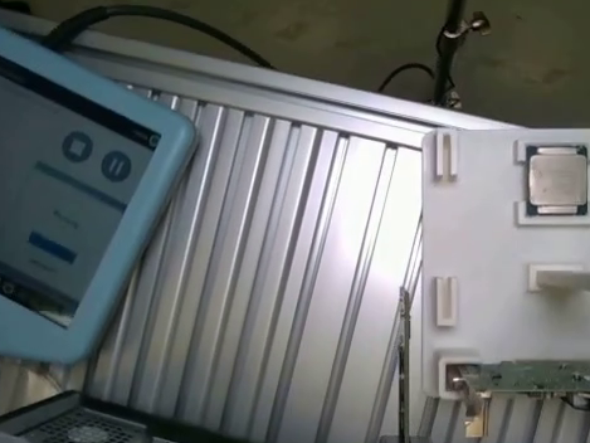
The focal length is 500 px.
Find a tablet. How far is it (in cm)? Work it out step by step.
Location: (76, 159)
Endpoints: (81, 68), (81, 358)
Size in pixels = 358 - 68 = 290 px
Physical size ≈ 22.0 cm
Depth = focal length · physical size / size in pixels = 500 · 22.0 / 290 = 37.9 cm
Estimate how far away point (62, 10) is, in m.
1.295
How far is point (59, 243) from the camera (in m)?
0.377
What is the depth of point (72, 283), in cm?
37.6
